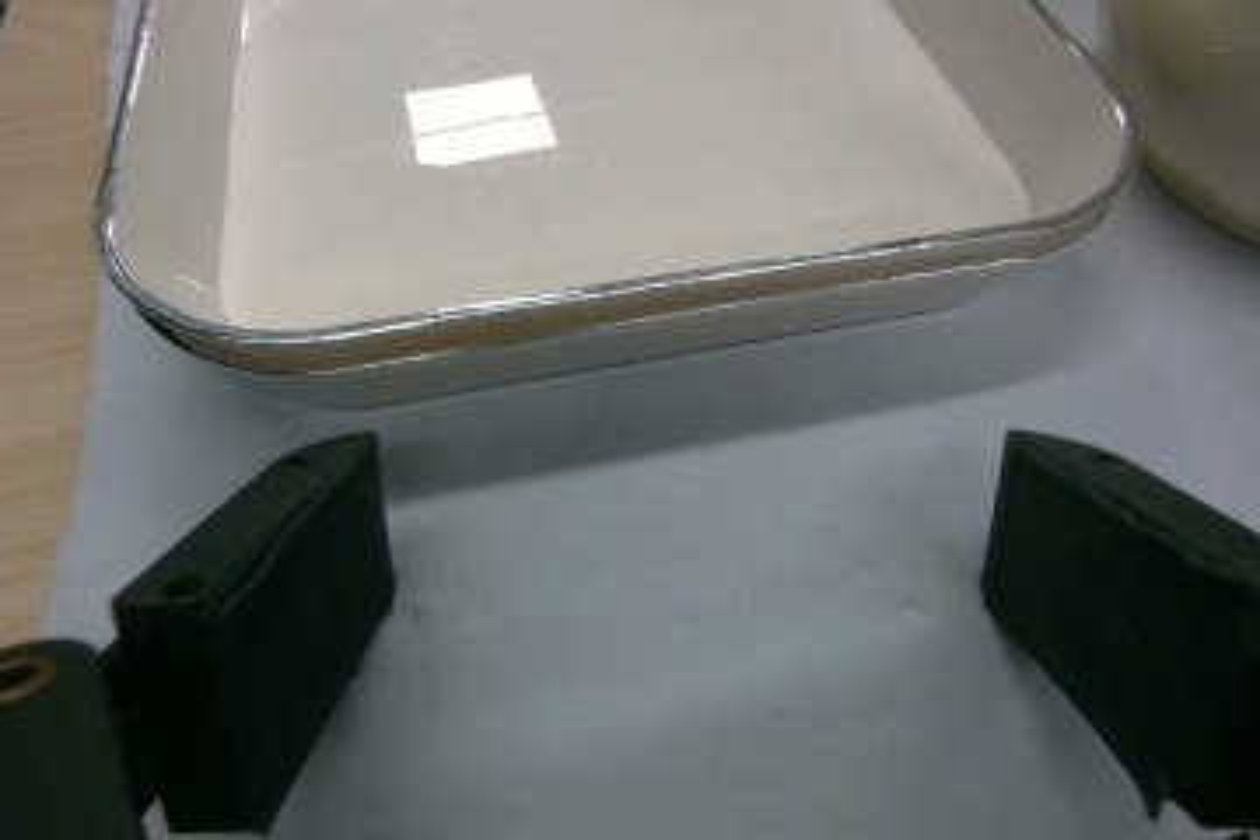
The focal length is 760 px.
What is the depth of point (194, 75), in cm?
13.3
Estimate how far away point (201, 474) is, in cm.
10.9
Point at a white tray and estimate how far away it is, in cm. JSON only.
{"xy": [589, 159], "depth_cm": 14.3}
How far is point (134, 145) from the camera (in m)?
0.108
